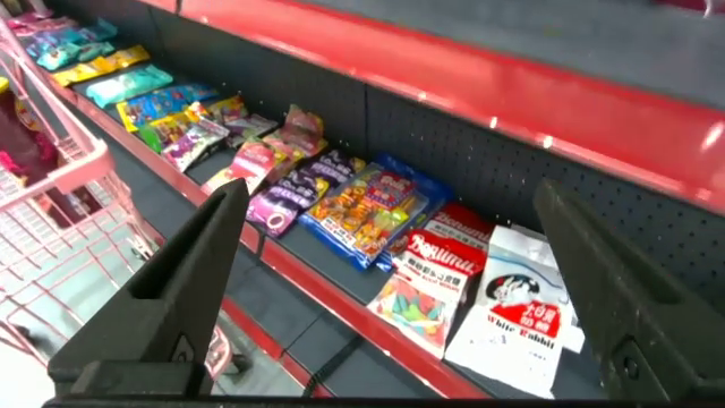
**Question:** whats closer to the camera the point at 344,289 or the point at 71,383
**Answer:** point at 71,383

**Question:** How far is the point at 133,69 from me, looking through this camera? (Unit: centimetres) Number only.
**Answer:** 117.3

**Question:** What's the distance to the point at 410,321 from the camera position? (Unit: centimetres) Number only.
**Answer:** 52.8

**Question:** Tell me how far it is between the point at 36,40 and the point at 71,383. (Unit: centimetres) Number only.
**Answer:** 178.3

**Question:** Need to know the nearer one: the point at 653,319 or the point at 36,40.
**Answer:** point at 653,319

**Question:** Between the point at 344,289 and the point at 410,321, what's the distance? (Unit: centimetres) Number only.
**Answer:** 11.7

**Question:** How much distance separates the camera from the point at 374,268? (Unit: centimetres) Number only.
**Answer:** 61.1

